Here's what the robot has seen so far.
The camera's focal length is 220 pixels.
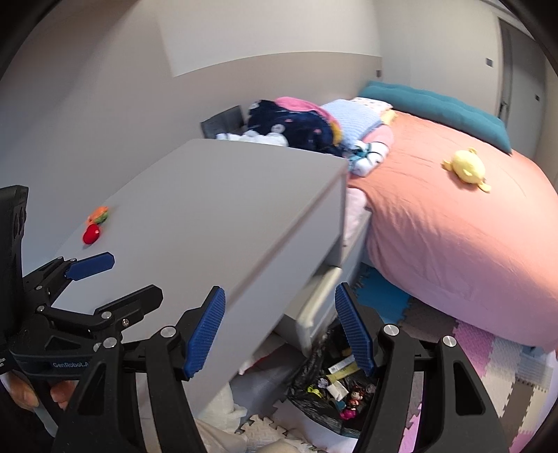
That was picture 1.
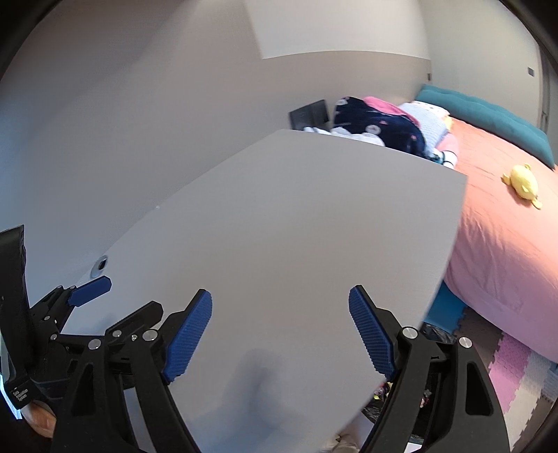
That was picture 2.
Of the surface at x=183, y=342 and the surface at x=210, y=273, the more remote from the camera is the surface at x=210, y=273.
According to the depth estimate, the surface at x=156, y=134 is 34.8cm from the camera.
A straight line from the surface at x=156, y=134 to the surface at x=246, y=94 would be 23.8cm long.
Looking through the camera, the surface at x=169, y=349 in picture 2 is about 6.6cm away.
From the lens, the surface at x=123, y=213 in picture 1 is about 35.9cm away.
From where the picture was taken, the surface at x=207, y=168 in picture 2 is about 47.0cm away.
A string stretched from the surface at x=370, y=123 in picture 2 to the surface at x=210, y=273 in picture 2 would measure 57.8cm.
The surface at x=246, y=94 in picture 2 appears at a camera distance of 44.0cm.
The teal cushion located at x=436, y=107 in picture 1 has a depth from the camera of 109.3cm.
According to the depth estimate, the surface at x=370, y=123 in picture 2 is 52.1cm from the camera.
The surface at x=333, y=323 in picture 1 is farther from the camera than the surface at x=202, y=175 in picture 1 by 26.5cm.
